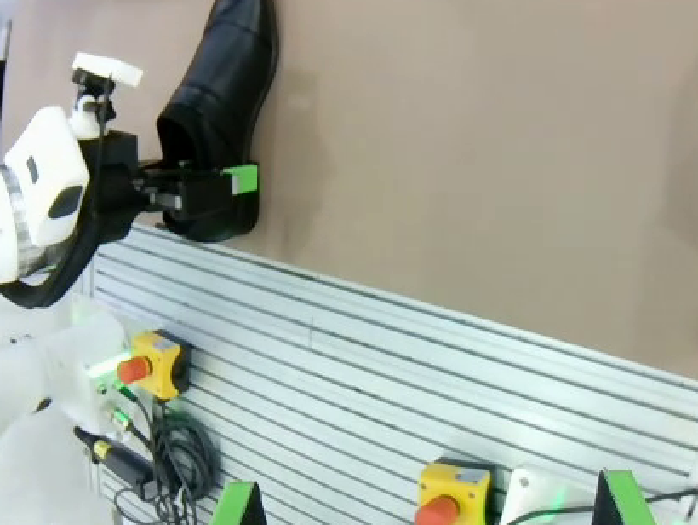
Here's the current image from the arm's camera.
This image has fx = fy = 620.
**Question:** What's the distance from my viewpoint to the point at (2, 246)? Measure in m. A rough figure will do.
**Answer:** 0.37 metres.

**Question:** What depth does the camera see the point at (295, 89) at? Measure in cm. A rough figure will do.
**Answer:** 57 centimetres.

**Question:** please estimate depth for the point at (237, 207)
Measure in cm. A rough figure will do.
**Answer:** 57 centimetres.

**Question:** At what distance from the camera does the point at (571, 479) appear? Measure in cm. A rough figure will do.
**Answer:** 60 centimetres.

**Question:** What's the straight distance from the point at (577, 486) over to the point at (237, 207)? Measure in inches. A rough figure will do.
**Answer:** 18 inches.

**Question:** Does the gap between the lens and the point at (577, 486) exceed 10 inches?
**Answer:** Yep.

